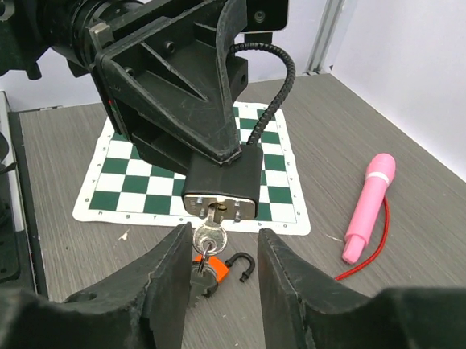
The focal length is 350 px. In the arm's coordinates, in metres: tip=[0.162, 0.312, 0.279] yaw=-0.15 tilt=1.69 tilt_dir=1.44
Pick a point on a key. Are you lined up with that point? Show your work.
Key: at (210, 235)
Spot straight below the gripper: (221, 233)
Offset right in the picture ≈ -0.004 m
Offset up in the picture ≈ -0.001 m
Picture right, in the arm's axes = (cos(yaw), sin(yaw)) = (cos(-0.15), sin(-0.15)) = (0.989, -0.149)
Picture up, in the arm's axes = (-sin(yaw), cos(yaw)) = (0.149, 0.989)
Move = offset right * picture right + offset up * picture up = -0.004 * (0.989, -0.149) + (-0.001) * (0.149, 0.989) = (-0.004, 0.000) m
Target = tip + move = (0.162, 0.312) + (-0.004, 0.000) = (0.158, 0.312) m
Length of the move = sqrt((-0.004)^2 + 0.000^2) = 0.004 m
Lined up (within 0.02 m)? 0.004 < 0.02, so yes
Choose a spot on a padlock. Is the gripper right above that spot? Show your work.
Padlock: at (225, 183)
Spot straight below the gripper: (221, 233)
Offset right in the picture ≈ 0.000 m
Offset up in the picture ≈ 0.014 m
Picture right, in the arm's axes = (cos(yaw), sin(yaw)) = (cos(-0.15), sin(-0.15)) = (0.989, -0.149)
Picture up, in the arm's axes = (-sin(yaw), cos(yaw)) = (0.149, 0.989)
Move = offset right * picture right + offset up * picture up = 0.000 * (0.989, -0.149) + 0.014 * (0.149, 0.989) = (0.002, 0.014) m
Target = tip + move = (0.162, 0.312) + (0.002, 0.014) = (0.164, 0.326) m
Length of the move = sqrt(0.002^2 + 0.014^2) = 0.014 m
Lined up (within 0.02 m)? 0.014 < 0.02, so yes
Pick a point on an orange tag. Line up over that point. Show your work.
Orange tag: at (220, 266)
Spot straight below the gripper: (221, 233)
Offset right in the picture ≈ 0.025 m
Offset up in the picture ≈ 0.150 m (measured in the arm's xy plane; from this camera angle, the point appears below the landing spot)
Picture right, in the arm's axes = (cos(yaw), sin(yaw)) = (cos(-0.15), sin(-0.15)) = (0.989, -0.149)
Picture up, in the arm's axes = (-sin(yaw), cos(yaw)) = (0.149, 0.989)
Move = offset right * picture right + offset up * picture up = 0.025 * (0.989, -0.149) + 0.150 * (0.149, 0.989) = (0.047, 0.145) m
Target = tip + move = (0.162, 0.312) + (0.047, 0.145) = (0.209, 0.457) m
Length of the move = sqrt(0.047^2 + 0.145^2) = 0.152 m
Lined up to begin with (within 0.02 m)? 0.152 >= 0.02, so no
